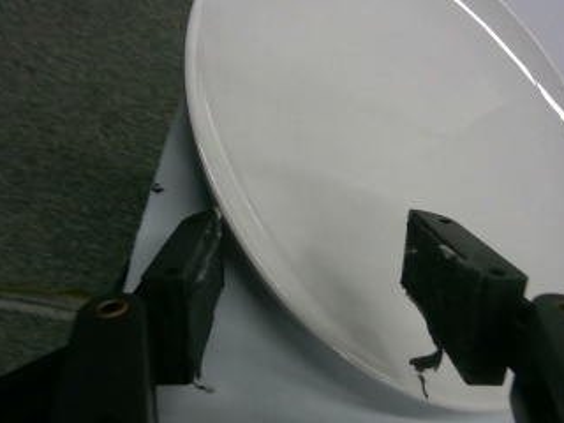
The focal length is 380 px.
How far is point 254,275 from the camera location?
0.110 meters

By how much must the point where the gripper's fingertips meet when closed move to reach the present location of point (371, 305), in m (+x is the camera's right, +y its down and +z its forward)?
(0.019, 0.023, 0.010)

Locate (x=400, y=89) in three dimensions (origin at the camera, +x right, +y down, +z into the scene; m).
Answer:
(0.052, -0.053, 0.165)

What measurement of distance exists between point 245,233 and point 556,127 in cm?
20.9

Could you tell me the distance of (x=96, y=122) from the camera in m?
0.610

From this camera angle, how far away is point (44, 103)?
584 mm

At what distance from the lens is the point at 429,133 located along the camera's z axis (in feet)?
0.540

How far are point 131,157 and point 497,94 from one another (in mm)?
551

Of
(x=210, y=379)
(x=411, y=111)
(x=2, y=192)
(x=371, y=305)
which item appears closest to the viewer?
(x=210, y=379)

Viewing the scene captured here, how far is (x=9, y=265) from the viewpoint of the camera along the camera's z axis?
49.9 cm

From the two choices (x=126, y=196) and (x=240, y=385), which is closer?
(x=240, y=385)

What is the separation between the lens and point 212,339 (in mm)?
100

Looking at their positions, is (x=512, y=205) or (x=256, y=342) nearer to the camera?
(x=256, y=342)

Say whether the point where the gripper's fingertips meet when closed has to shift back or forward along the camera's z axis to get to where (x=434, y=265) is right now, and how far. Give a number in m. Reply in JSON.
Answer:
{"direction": "back", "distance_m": 0.038}

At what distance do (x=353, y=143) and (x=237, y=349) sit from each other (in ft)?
0.277

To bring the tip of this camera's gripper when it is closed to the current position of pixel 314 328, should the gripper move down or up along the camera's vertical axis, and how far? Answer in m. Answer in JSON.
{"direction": "down", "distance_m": 0.026}

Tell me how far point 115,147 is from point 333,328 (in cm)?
58.8

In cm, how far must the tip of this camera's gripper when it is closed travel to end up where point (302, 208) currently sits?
1.4

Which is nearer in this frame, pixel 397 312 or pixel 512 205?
pixel 397 312

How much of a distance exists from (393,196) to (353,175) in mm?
19

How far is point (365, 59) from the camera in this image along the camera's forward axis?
161 millimetres

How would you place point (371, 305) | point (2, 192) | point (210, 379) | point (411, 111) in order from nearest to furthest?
point (210, 379) < point (371, 305) < point (411, 111) < point (2, 192)

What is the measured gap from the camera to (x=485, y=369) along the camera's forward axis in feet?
0.215

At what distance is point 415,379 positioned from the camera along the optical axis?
11.6cm

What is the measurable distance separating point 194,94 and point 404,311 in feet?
0.312

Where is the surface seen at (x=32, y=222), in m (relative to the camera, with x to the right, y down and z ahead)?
(-0.344, 0.016, 0.526)

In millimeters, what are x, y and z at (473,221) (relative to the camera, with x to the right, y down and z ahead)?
(80, 4, 160)
